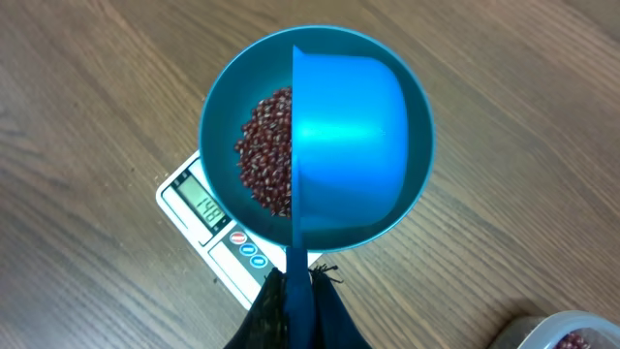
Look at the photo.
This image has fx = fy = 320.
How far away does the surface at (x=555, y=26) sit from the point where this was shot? 35.1 centimeters
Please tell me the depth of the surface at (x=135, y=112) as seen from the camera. 33.5 centimeters
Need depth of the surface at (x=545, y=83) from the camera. 33.8 centimeters
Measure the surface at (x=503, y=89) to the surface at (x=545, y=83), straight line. 4.8 centimeters
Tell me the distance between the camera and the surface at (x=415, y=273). 30.3 centimeters
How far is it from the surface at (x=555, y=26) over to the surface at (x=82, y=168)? 53.9 centimeters
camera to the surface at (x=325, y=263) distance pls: 30.6 centimeters
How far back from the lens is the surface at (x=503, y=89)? 33.7 centimeters
